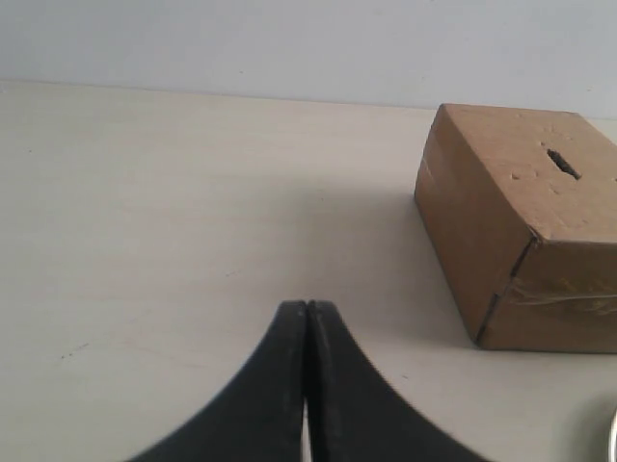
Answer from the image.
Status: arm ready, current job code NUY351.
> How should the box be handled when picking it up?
Hold it gently by opposite sides so that it doesn't get crushed or slip.
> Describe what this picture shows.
A brown box with a dark slot-like mark on top sits on the right of a pale, mostly empty tabletop, with a dark gripper pointing in from the bottom and a curved pale rim just visible in the lower right corner.
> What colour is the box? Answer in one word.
Brown
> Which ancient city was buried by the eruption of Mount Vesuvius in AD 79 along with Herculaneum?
Pompeii was buried by that eruption along with Herculaneum.
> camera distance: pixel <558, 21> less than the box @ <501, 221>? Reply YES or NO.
NO
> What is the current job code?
The current job code is NUY351.
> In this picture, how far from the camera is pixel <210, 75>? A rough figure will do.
Somewhere near 627 mm.
